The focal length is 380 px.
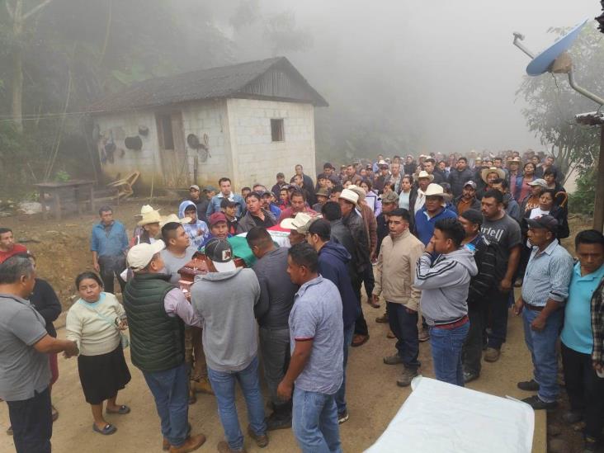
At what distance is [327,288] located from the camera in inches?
104

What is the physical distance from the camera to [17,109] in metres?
15.1

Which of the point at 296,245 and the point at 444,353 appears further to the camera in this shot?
the point at 444,353

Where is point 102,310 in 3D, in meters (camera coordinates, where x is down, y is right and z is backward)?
(0.78, -1.84, -3.53)

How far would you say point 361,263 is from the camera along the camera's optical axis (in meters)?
4.88

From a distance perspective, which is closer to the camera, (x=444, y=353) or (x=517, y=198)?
(x=444, y=353)

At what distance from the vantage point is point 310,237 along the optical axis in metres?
3.47

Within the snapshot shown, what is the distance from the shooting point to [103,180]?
1698 cm

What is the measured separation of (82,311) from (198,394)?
5.11ft

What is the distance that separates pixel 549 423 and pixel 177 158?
13.9 meters

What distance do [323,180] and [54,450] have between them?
5876mm

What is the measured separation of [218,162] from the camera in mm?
13781

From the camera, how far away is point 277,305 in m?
3.32

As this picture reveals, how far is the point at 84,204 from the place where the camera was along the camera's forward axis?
1223cm

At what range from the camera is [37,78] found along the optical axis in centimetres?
1744

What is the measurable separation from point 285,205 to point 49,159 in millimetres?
14324

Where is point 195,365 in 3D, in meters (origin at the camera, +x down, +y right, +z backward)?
(1.51, -1.15, -4.15)

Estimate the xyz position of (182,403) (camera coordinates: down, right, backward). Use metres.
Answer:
(1.52, -1.02, -3.28)

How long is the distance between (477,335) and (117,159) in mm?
16139

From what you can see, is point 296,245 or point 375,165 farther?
point 375,165

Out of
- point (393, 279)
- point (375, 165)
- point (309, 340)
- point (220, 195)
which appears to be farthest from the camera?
point (375, 165)

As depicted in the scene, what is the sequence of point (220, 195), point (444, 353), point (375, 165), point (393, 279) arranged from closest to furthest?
point (444, 353) → point (393, 279) → point (220, 195) → point (375, 165)

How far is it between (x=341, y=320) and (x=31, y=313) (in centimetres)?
220
